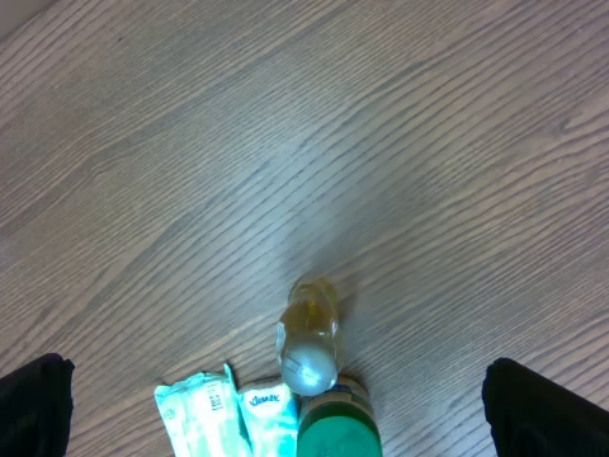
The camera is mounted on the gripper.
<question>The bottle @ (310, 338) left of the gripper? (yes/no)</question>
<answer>No</answer>
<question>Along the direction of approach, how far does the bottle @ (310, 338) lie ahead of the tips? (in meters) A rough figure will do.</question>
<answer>0.11m</answer>
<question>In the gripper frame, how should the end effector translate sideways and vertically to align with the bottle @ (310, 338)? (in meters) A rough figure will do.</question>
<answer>0.01m right, then 0.08m down</answer>
